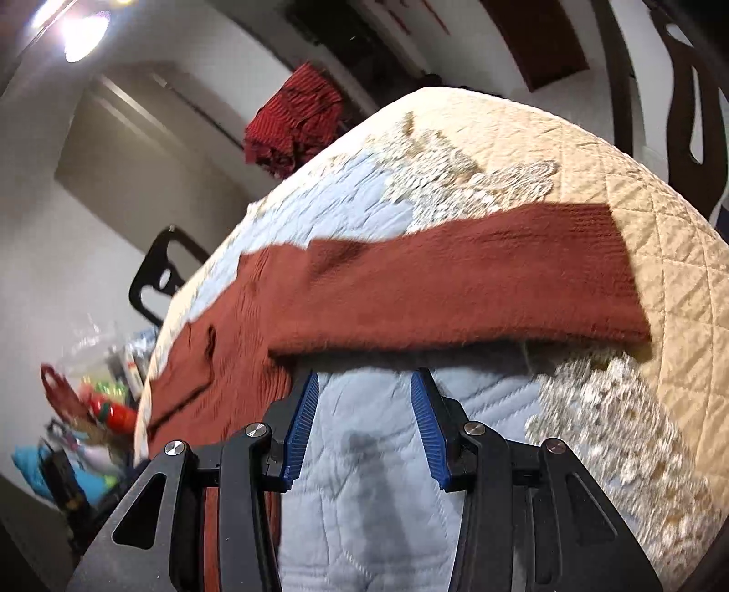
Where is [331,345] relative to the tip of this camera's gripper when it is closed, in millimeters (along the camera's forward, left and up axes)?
(13, 17, 16)

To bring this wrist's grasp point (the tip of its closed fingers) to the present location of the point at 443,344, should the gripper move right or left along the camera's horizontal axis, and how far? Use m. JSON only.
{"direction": "right", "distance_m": 0.030}

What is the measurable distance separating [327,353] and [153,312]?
101.4 centimetres

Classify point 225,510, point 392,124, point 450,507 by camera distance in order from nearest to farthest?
point 225,510 < point 450,507 < point 392,124

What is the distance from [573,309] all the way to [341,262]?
5.24 inches

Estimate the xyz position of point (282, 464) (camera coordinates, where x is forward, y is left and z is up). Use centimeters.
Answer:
(6.7, 2.2, -4.4)

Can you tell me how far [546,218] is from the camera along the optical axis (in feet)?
0.322

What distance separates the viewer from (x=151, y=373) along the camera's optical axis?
1.527 ft

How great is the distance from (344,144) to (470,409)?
40.4 cm

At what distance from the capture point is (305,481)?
11.9cm

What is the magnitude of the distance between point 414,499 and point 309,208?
290 mm

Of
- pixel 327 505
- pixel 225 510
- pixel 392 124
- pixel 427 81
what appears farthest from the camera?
pixel 427 81

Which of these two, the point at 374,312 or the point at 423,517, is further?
the point at 374,312

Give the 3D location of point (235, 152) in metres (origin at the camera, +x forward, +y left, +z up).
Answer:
(1.039, 0.575, 0.692)

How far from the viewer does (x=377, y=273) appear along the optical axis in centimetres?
15.0

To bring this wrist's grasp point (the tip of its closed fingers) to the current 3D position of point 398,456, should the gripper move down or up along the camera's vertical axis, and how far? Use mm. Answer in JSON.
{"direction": "down", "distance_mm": 24}

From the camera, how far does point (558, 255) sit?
89mm

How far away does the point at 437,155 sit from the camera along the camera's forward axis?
0.617ft

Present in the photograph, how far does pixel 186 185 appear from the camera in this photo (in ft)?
2.894

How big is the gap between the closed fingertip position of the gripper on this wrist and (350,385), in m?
0.009

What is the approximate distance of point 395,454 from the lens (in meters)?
0.101

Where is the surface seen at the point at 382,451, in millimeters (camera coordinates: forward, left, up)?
(106, -8, -61)

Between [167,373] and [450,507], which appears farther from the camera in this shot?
[167,373]

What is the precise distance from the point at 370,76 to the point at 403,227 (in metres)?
3.053

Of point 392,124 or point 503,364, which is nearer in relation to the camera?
point 503,364

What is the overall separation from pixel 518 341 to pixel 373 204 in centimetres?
15.8

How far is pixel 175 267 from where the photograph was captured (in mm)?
776
